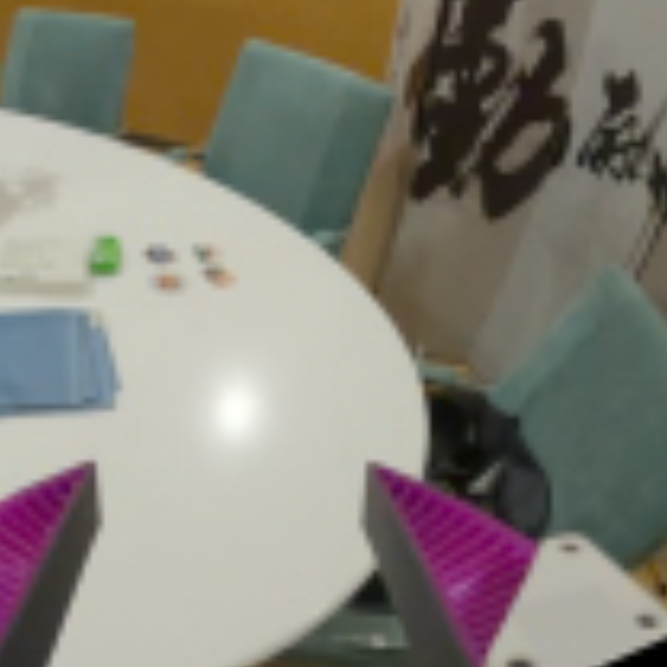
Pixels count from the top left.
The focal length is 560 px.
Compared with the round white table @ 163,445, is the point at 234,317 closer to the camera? no
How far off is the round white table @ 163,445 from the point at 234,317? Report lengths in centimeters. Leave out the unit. 26.7
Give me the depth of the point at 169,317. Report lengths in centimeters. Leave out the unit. 80.2
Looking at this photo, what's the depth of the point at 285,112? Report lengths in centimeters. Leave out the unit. 140.7
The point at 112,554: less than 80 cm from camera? yes
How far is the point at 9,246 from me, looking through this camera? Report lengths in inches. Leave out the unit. 30.9
